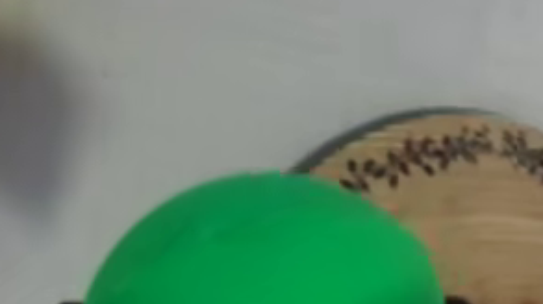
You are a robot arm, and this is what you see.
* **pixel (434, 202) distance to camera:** 42 centimetres
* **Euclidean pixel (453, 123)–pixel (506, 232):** 8 centimetres
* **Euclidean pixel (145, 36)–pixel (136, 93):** 3 centimetres
